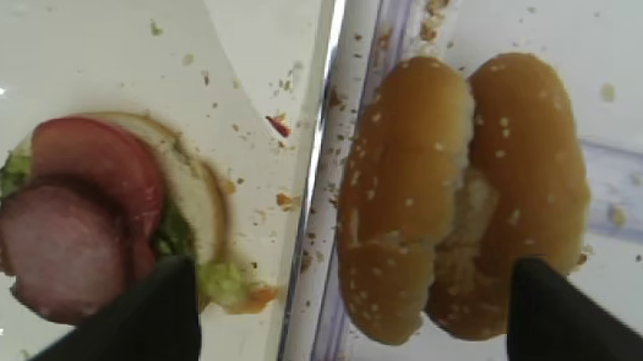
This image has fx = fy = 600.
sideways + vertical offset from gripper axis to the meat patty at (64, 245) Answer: left by 10cm, then down by 4cm
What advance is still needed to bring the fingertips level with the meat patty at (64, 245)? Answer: roughly 9cm
